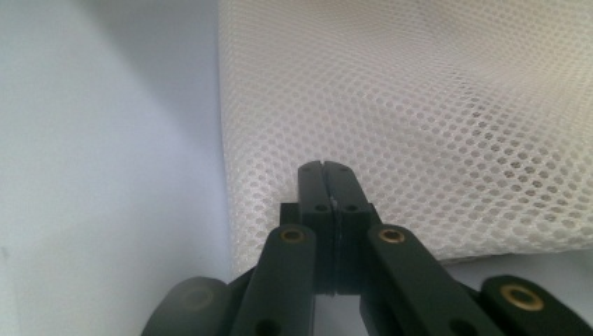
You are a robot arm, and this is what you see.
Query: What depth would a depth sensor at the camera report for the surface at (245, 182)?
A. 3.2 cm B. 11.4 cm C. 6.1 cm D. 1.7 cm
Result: B. 11.4 cm
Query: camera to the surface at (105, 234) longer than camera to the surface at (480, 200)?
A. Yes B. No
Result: A. Yes
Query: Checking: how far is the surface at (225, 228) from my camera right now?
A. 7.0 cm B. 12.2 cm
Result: B. 12.2 cm
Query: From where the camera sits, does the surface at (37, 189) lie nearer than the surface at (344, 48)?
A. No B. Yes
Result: B. Yes
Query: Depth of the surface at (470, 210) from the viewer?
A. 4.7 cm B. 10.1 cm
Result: B. 10.1 cm
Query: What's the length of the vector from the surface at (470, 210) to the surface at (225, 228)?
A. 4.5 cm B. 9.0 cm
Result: B. 9.0 cm
